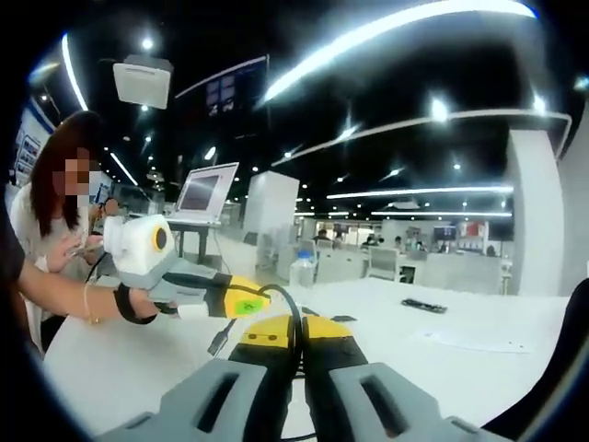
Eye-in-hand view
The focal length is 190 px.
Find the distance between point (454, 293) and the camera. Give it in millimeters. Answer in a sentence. In this image, the depth of point (454, 293) is roughly 628 millimeters.
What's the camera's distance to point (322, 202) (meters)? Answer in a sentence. Point (322, 202) lies at roughly 5.371 meters from the camera.
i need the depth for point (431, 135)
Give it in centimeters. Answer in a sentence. Seen from the camera, point (431, 135) lies at a depth of 261.2 centimeters.
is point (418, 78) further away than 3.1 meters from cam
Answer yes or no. no
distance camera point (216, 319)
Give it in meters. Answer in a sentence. In this image, the depth of point (216, 319) is roughly 0.301 meters.
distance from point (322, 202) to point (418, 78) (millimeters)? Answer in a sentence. Taking depth into account, point (322, 202) and point (418, 78) are 4069 millimeters apart.
